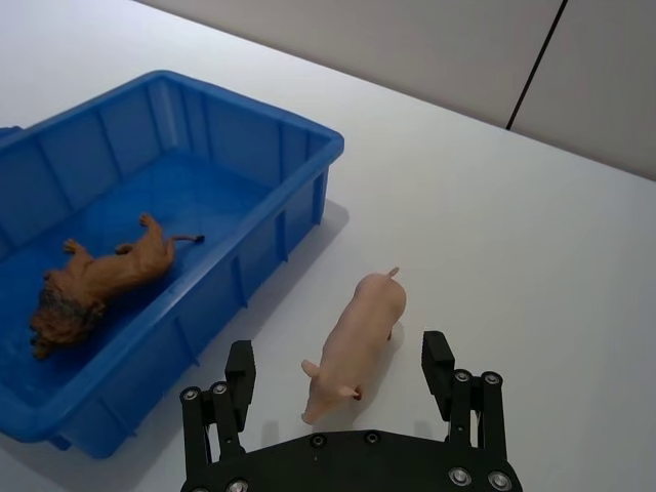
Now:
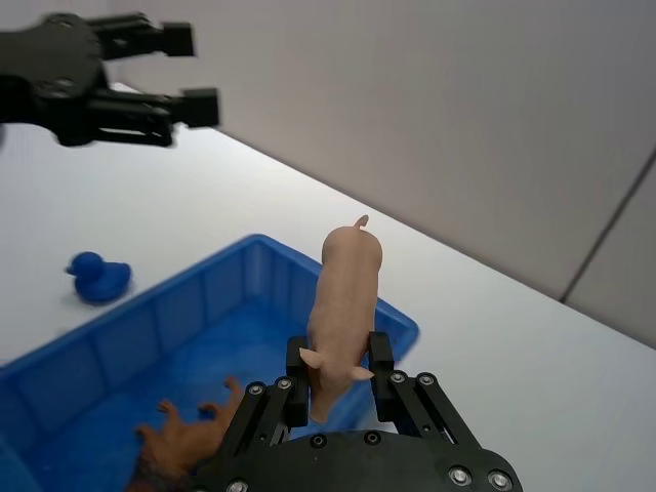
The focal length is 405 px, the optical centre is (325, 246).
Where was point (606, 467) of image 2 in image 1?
[541, 261]
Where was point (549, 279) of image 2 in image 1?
[494, 106]
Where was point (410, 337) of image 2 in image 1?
[334, 147]
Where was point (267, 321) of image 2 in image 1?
[190, 170]
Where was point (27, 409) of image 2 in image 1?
out of view
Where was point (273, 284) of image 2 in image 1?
[190, 128]
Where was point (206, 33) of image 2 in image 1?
out of view
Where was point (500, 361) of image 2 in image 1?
[442, 185]
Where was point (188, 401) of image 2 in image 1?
[106, 249]
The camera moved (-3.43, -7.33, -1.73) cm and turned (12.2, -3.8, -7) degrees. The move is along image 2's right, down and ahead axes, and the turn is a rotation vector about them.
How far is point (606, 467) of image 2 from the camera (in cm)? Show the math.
Match in image 1: (541, 261)
Lens distortion: small
Corrected for the turn = (541, 261) rotated by (-12.2, 3.8, 7) degrees = (577, 382)
Shift in y = 382 − 467 = -85 px
Pixels from centre = 382 − 246 = 136 px
Depth = (focal length × move down − pixels from centre × move ahead) ÷ shift = (405 × (-7.33) − 136 × (-1.73)) ÷ (-85) = (-2968.65 − (-235.28)) ÷ (-85) = -2733.37 ÷ (-85) = 32.2 cm
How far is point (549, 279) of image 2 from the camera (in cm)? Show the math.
Match in image 1: (494, 106)
Lens distortion: small
Corrected for the turn = (494, 106) rotated by (-12.2, 3.8, 7) degrees = (529, 217)
Shift in y = 217 − 279 = -62 px
Pixels from centre = 217 − 246 = -29 px
Depth = (focal length × move down − pixels from centre × move ahead) ÷ shift = (405 × (-7.33) − (-29) × (-1.73)) ÷ (-62) = (-2968.65 − 50.17) ÷ (-62) = -3018.82 ÷ (-62) = 48.7 cm
